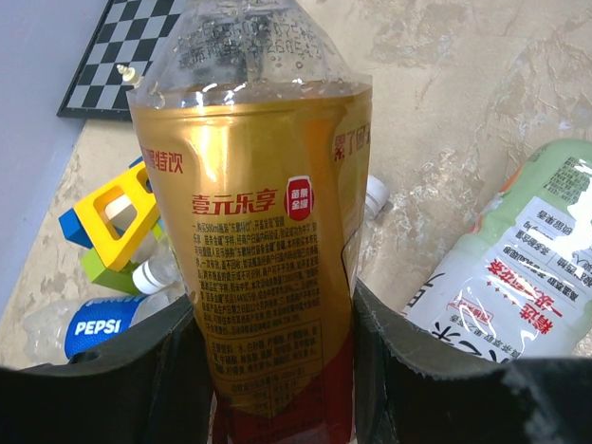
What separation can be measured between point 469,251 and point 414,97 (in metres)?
0.18

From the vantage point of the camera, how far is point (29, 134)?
51.5cm

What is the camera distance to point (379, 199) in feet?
0.96

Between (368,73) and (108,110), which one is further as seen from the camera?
(108,110)

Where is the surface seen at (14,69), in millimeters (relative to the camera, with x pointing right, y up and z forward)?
(-372, 201, 492)

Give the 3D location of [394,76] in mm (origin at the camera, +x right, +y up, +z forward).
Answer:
(93, 138, 346)

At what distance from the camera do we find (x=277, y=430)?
0.323 feet

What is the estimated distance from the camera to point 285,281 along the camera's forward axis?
84 millimetres

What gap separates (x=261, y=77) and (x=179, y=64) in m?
0.02

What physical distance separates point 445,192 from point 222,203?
0.26 meters

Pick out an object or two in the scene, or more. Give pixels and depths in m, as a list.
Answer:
- amber bottle [260,230]: 0.079 m

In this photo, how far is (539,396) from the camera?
3.2 cm

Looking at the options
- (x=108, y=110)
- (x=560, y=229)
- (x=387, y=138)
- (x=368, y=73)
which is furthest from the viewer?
(x=108, y=110)

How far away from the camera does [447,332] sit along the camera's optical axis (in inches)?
7.88

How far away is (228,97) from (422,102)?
29.6 centimetres

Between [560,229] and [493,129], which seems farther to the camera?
[493,129]

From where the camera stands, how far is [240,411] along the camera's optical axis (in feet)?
0.30

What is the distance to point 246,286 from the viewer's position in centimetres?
8.2
